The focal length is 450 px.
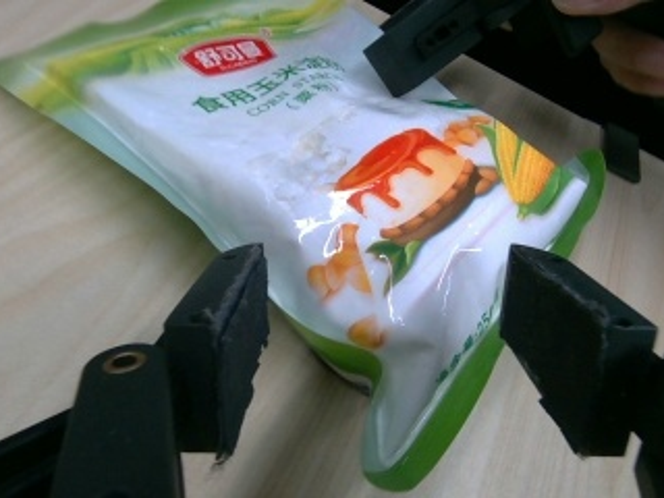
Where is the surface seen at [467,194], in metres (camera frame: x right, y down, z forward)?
(0.040, -0.016, 0.132)

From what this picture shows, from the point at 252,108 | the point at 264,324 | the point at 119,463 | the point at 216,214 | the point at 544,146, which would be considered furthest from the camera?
the point at 544,146

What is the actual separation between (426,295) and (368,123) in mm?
64

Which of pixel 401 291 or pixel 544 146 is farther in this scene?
pixel 544 146

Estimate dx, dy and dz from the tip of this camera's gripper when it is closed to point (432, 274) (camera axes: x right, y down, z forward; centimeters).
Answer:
(1.4, -0.1, 0.6)

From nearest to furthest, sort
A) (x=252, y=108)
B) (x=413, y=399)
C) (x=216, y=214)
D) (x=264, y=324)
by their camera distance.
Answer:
(x=264, y=324) → (x=413, y=399) → (x=216, y=214) → (x=252, y=108)

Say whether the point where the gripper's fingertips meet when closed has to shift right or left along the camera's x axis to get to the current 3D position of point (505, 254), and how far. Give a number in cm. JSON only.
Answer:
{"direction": "right", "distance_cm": 3.7}

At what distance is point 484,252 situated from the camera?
0.126m

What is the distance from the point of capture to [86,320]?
13.3cm

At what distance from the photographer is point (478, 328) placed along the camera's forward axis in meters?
0.121

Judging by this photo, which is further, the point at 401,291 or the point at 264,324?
the point at 401,291

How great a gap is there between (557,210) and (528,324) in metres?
0.071

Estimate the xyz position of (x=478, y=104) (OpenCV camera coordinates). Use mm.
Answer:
(79, -78, 240)

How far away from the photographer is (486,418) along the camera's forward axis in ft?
0.464

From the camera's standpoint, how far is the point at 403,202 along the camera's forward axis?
128 millimetres

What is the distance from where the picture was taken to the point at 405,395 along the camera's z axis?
0.116 metres

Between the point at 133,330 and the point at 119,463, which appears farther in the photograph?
the point at 133,330

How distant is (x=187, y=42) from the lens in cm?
18.2

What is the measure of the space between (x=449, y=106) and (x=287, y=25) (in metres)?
0.092

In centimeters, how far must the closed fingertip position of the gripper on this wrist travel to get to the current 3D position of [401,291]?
0.8

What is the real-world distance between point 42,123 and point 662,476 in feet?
0.670

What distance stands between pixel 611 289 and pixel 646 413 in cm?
13.8

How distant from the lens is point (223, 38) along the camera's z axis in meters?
0.189

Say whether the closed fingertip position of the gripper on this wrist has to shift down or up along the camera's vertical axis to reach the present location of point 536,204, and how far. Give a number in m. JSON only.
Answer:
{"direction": "up", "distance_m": 0.022}

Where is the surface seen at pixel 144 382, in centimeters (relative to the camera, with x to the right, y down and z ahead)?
(-2.5, 1.8, 6.1)

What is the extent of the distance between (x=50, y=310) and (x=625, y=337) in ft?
0.466

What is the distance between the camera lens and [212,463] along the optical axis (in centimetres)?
11.9
